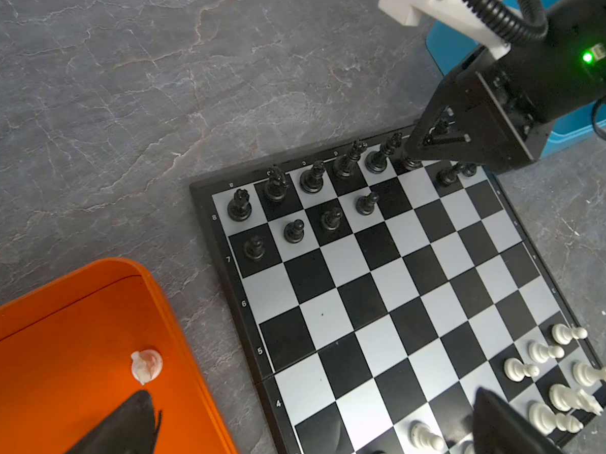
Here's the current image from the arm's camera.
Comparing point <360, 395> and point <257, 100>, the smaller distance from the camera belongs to point <360, 395>.
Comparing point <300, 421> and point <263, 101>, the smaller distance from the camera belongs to point <300, 421>.
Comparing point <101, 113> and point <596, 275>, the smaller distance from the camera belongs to point <101, 113>.
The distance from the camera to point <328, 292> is 25.9 centimetres.
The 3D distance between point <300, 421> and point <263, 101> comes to 24.8 centimetres.
